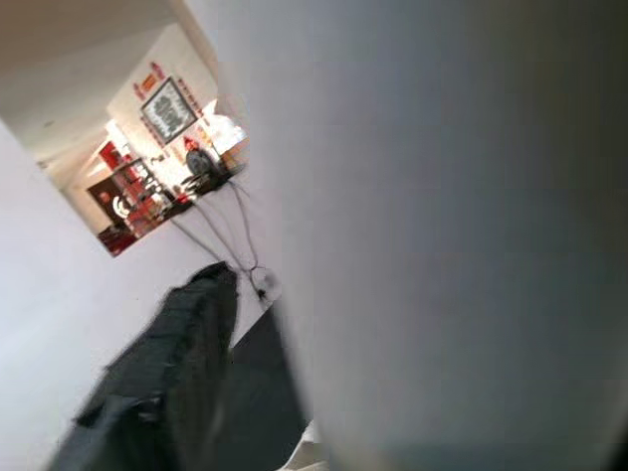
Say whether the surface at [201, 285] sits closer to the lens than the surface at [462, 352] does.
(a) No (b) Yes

(a)

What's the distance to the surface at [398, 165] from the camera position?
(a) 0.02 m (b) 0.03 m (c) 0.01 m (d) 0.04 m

(d)

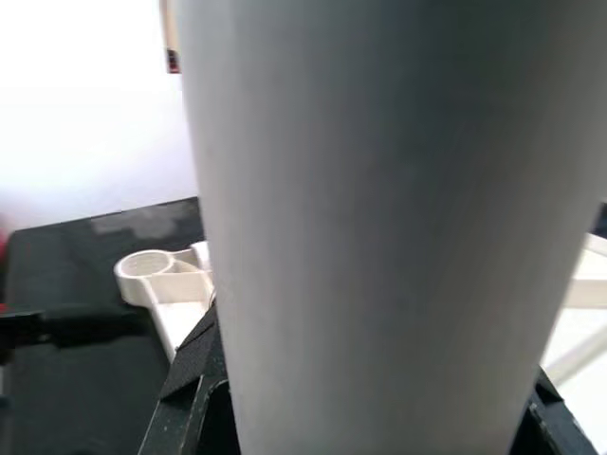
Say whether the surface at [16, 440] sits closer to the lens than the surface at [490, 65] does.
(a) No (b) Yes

(a)

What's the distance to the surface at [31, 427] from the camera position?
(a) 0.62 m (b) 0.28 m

(b)

